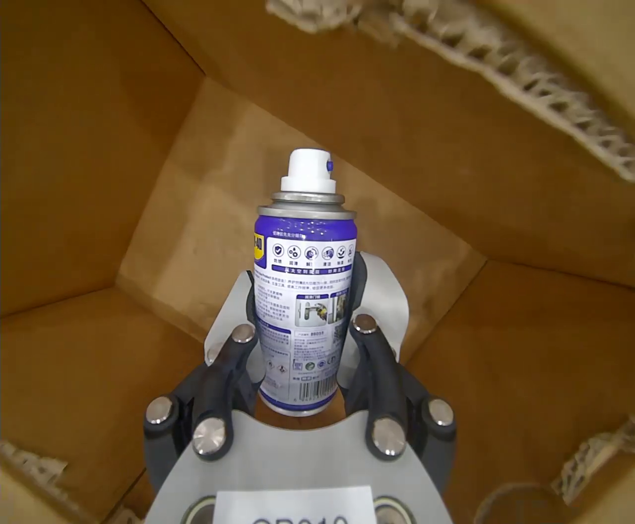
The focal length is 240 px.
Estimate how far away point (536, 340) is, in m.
0.133
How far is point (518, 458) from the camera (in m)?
0.108
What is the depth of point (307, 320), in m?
0.099
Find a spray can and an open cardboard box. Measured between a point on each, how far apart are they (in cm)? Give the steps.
Spray can: pixel (302, 258), depth ≈ 9.2 cm
Open cardboard box: pixel (74, 149), depth ≈ 14.1 cm
Gap across the image ≈ 16.1 cm
Depth gap = 14.1 - 9.2 = 4.9 cm
Distance = sqrt(gap across the image^2 + depth gap^2) = sqrt(16.1^2 + 4.9^2) = 16.8 cm
